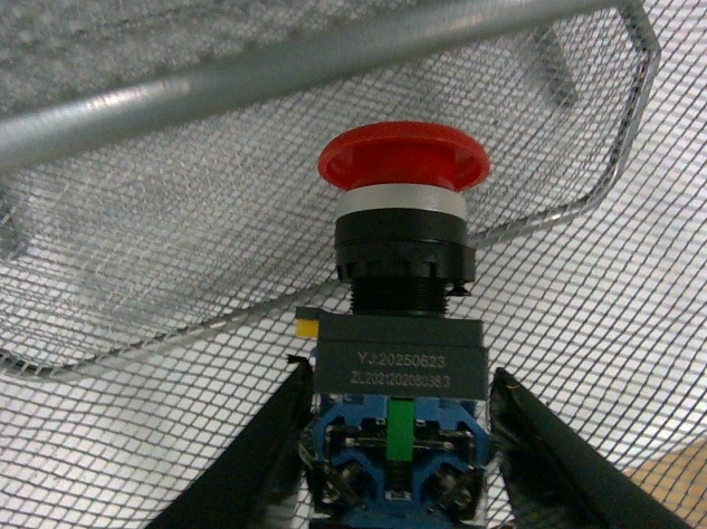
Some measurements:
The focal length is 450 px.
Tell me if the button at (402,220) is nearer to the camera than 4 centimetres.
no

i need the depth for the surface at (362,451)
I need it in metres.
About 0.083 metres.

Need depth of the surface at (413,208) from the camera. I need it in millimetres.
It's about 85 millimetres away.

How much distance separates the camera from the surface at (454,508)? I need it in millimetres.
Estimated at 82 millimetres.

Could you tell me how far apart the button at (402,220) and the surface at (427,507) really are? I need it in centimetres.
Straight line: 5.4 centimetres.

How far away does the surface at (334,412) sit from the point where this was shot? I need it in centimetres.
About 8.3 centimetres.

